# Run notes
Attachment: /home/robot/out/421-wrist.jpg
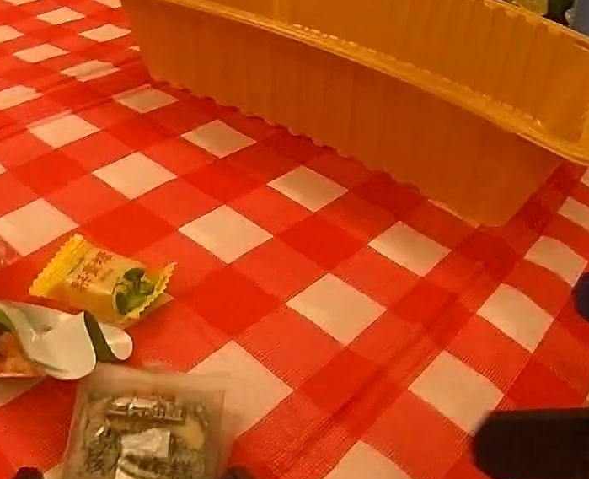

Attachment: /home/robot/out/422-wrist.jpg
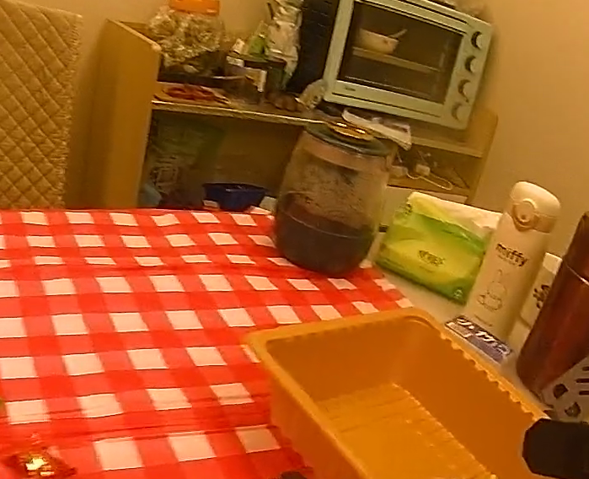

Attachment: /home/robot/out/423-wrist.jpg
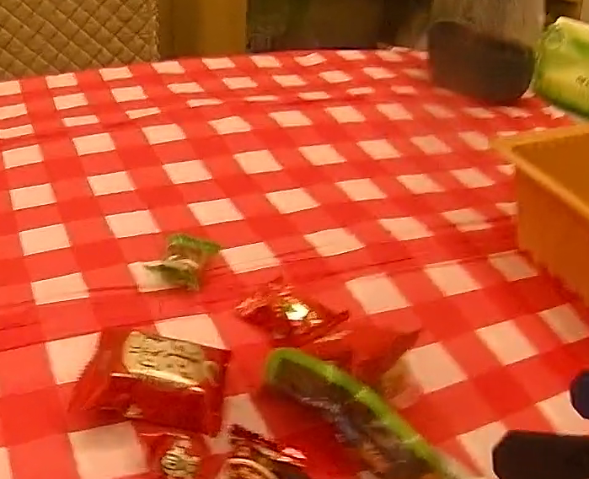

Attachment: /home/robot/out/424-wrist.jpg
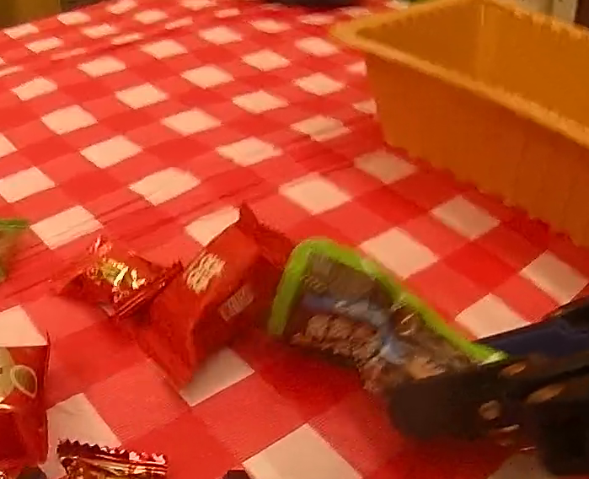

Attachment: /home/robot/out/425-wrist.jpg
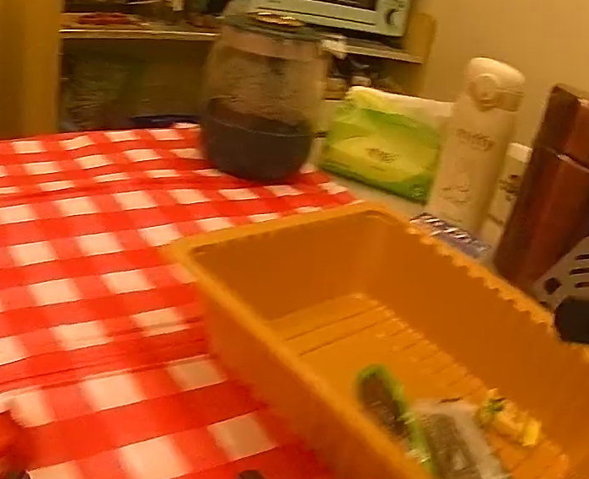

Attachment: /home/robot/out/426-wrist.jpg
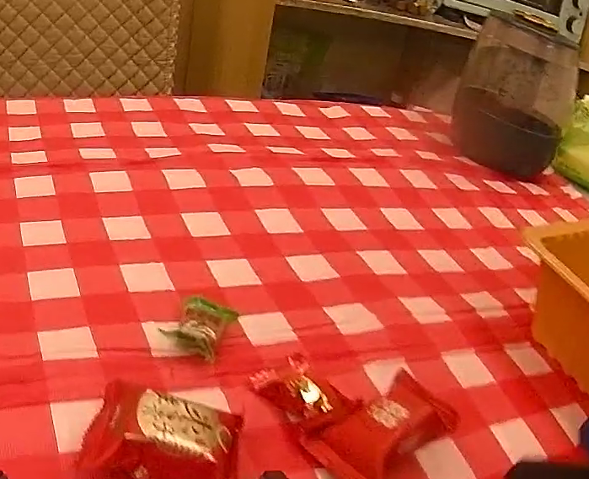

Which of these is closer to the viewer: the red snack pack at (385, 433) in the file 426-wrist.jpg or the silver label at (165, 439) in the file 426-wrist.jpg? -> silver label
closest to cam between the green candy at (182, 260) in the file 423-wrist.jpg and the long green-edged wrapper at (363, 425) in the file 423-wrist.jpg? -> long green-edged wrapper
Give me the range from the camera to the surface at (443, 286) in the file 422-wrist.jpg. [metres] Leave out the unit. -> 0.800
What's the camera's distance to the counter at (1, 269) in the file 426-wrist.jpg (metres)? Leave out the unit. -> 0.335
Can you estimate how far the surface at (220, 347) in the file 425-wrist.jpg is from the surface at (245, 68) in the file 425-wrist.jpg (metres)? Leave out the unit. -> 0.328
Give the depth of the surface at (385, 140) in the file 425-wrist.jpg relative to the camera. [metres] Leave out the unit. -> 0.718
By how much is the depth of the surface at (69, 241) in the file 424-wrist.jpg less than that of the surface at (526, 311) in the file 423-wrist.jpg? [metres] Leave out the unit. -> 0.087
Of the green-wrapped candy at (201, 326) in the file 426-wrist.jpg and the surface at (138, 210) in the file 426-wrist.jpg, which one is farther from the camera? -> surface at (138, 210) in the file 426-wrist.jpg
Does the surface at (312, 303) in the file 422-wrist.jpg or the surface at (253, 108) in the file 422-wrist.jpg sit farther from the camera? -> surface at (253, 108) in the file 422-wrist.jpg
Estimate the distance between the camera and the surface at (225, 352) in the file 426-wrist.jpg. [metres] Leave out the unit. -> 0.320
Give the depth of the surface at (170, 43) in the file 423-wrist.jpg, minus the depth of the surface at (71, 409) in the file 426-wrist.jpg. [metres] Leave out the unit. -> 1.124
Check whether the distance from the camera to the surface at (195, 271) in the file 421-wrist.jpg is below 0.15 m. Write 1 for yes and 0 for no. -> 0
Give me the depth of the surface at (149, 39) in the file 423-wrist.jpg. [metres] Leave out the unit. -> 1.162
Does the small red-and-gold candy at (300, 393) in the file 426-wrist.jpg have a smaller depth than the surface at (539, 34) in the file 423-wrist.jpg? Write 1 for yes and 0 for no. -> 1
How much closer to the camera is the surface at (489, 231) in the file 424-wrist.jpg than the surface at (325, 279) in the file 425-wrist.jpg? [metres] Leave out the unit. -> 0.163
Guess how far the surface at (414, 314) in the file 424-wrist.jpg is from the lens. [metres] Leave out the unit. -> 0.202
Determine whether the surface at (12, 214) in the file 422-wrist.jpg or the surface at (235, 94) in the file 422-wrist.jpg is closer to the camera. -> surface at (12, 214) in the file 422-wrist.jpg
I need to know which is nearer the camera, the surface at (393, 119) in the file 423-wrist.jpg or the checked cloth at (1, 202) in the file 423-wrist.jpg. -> checked cloth at (1, 202) in the file 423-wrist.jpg
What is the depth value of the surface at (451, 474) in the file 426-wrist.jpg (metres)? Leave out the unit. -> 0.286
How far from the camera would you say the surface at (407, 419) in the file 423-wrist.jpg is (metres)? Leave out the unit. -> 0.279
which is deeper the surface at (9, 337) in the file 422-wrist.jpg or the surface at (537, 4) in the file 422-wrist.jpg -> surface at (537, 4) in the file 422-wrist.jpg
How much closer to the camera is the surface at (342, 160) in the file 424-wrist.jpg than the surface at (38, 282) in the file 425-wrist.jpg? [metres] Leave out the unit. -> 0.070
